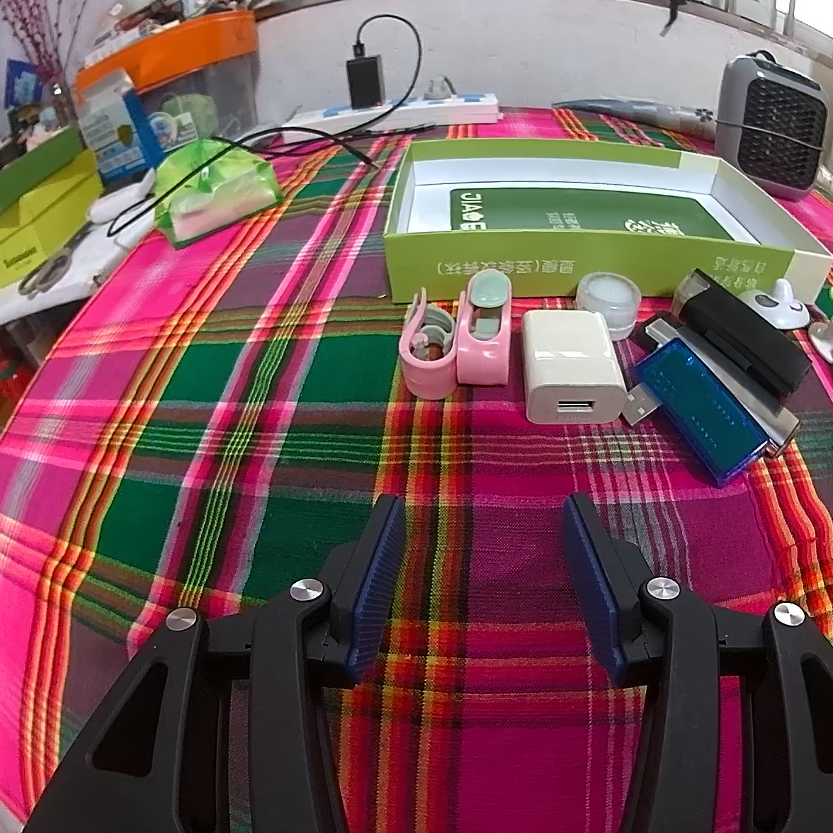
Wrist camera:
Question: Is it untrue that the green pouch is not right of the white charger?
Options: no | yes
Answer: no

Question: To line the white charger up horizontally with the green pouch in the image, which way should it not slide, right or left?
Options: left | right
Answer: right

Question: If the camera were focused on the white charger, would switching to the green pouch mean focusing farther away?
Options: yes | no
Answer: yes

